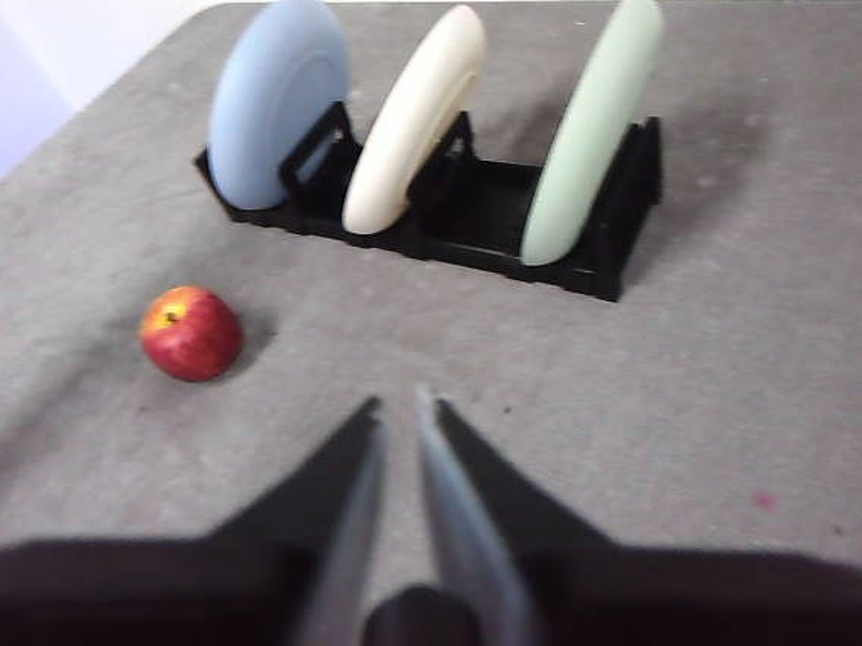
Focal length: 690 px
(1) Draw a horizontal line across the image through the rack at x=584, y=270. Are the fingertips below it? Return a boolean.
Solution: True.
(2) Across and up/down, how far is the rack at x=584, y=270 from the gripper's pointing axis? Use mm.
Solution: The gripper should go 123 mm right and 103 mm down.
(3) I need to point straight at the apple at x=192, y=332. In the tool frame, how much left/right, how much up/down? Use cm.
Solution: Move 16.6 cm left and 15.6 cm down.
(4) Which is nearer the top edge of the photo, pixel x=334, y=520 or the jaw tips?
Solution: The jaw tips are closer to the top edge than pixel x=334, y=520.
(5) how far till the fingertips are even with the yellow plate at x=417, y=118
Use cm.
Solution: I'd say 36.7 cm.
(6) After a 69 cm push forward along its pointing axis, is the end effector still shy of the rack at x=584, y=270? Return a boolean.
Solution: False
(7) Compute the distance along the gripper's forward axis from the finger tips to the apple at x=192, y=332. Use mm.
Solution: Roughly 355 mm.
